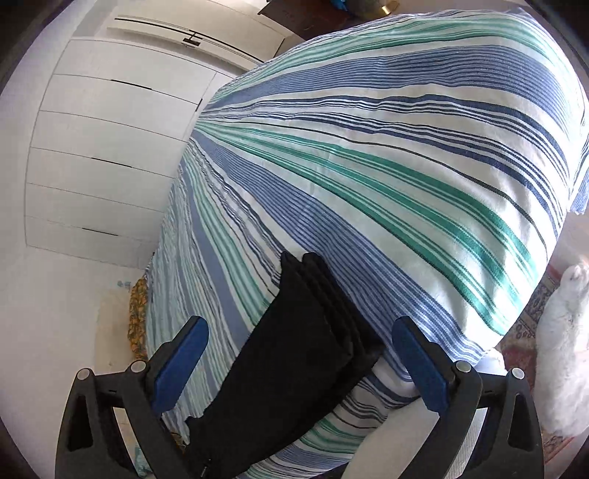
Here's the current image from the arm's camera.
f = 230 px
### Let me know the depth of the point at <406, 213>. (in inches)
6.0 in

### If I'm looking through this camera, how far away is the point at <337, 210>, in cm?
21.5 cm

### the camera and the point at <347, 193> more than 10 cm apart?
yes

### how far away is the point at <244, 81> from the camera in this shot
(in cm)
60.1 cm

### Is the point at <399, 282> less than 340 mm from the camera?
yes

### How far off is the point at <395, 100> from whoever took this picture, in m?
0.170 m

